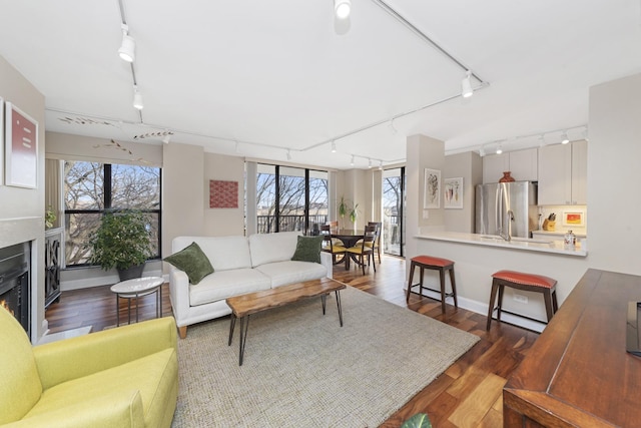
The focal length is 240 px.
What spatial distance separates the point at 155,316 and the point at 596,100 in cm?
504

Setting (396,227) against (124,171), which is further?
(396,227)

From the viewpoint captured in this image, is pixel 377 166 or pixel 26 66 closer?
pixel 26 66

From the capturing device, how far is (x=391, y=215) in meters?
6.77

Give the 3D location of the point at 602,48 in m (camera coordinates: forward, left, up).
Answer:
(1.74, -2.02, 1.18)

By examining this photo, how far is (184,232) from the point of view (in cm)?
439

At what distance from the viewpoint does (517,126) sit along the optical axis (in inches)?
131

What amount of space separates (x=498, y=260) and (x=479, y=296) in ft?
1.73

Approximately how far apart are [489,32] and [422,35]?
1.41 ft

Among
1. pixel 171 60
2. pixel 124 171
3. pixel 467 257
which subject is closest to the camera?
pixel 171 60

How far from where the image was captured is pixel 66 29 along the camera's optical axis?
158cm

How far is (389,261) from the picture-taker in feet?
19.4

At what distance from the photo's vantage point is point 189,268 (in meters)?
2.65

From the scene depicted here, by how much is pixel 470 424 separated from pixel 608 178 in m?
2.43

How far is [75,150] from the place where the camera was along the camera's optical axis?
3797 mm

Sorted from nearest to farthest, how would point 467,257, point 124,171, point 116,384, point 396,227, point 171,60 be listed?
point 116,384, point 171,60, point 467,257, point 124,171, point 396,227

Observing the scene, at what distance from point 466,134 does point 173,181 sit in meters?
4.87

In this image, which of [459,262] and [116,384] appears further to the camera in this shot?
[459,262]

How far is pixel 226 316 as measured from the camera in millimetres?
2883

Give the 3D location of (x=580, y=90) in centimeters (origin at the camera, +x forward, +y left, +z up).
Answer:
(235, -251, 119)

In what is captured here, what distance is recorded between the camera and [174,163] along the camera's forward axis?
4273 millimetres

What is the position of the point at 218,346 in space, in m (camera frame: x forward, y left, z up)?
(2.27, 0.95, -1.24)

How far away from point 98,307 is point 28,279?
119 cm
